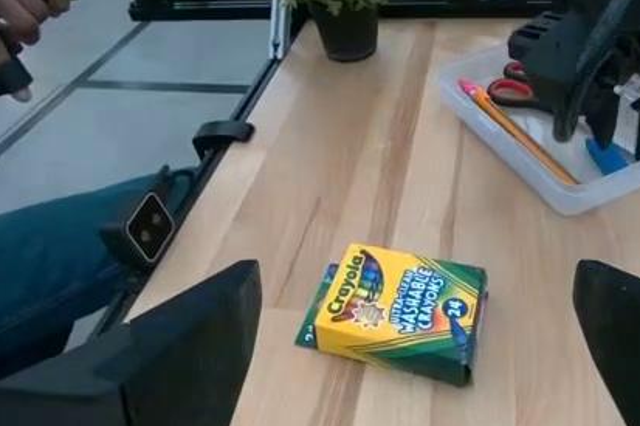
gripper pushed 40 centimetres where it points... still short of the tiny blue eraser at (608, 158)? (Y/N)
N

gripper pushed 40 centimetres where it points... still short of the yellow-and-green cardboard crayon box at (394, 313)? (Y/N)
N

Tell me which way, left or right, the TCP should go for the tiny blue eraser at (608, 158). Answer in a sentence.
Aligning the TCP with the tiny blue eraser at (608, 158) requires a shift to the right.

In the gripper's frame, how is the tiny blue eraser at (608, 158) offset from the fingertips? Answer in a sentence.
Using the gripper's own axes, the move from the fingertips to the tiny blue eraser at (608, 158) is 19.0 centimetres to the right, 6.4 centimetres down and 30.5 centimetres forward.

